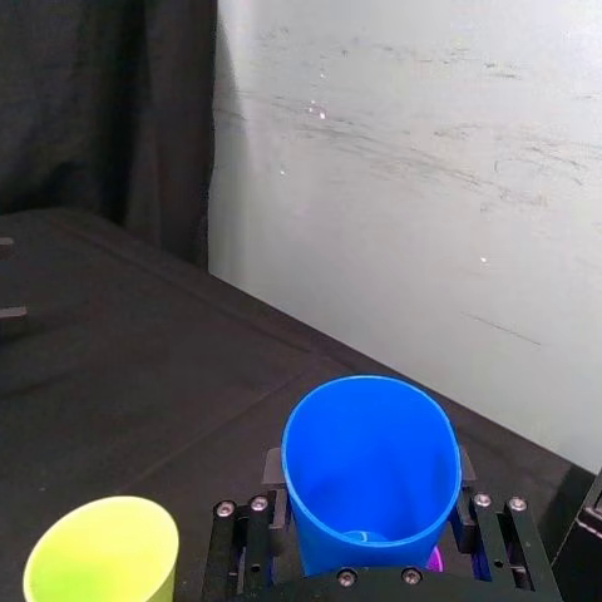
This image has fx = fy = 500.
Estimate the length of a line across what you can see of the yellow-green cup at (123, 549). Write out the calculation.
Actual size ~ 6.3 cm
Edges: (33, 549), (177, 549)
Size in the image = 177 - 33 = 144 px
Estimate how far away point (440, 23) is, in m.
0.62
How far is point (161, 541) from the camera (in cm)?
24.5
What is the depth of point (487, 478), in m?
0.39
